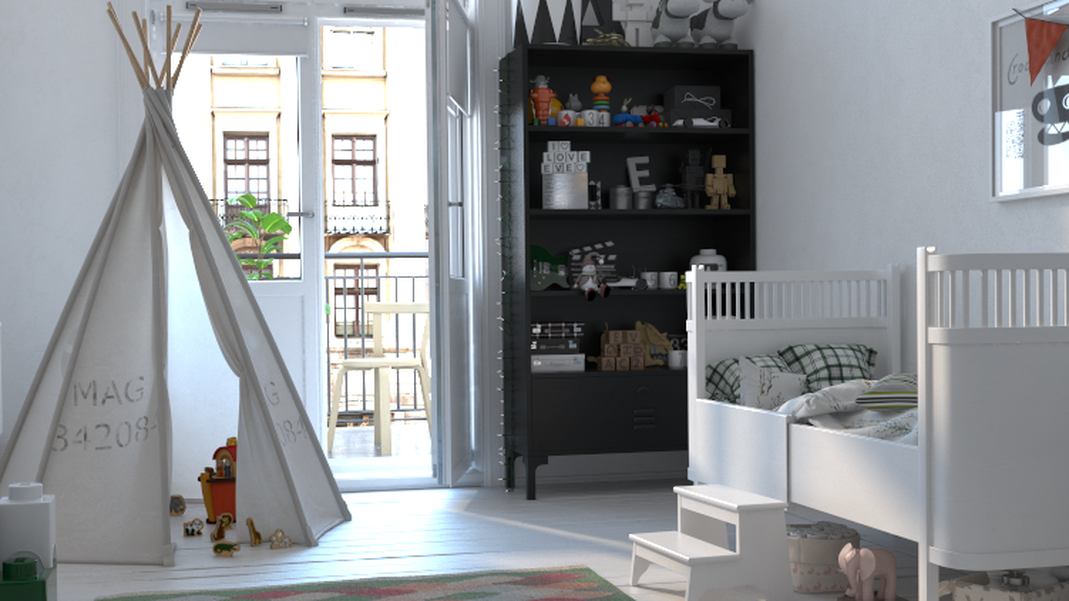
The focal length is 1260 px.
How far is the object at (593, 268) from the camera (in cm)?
496.3
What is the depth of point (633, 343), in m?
4.909
